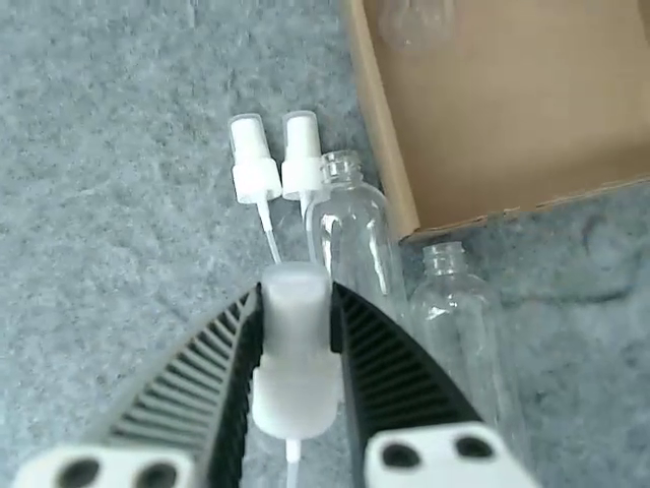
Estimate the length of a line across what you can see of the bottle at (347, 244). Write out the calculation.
True size ≈ 4.3 cm
Endpoints: (310, 252), (391, 237)
Size in the image = √((391 - 310)² + (252 - 237)²) = 82 px
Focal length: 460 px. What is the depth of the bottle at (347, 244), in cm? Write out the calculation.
Distance from the camera = focal length × true size / size in the image = 460 × 4.3 / 82 = 24.1 cm
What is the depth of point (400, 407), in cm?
8.9
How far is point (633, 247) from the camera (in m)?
0.23
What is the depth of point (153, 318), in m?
0.25
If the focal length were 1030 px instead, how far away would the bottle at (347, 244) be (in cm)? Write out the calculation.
Distance from the camera = focal length × true size / size in the image = 1030 × 4.3 / 82 = 54.0 cm
